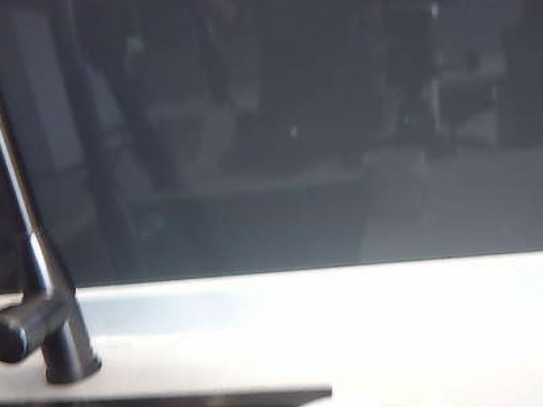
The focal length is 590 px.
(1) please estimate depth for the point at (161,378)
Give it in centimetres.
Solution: 52.8 centimetres or so.
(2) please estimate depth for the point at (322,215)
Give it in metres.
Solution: It's roughly 0.541 metres from the lens.
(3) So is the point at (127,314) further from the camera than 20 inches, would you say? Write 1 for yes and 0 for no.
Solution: 1
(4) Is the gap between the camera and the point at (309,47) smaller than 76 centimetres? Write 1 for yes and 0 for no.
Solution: 1
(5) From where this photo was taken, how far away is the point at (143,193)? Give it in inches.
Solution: Depth: 22.8 inches.
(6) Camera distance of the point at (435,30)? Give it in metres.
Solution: Maybe 0.474 metres.
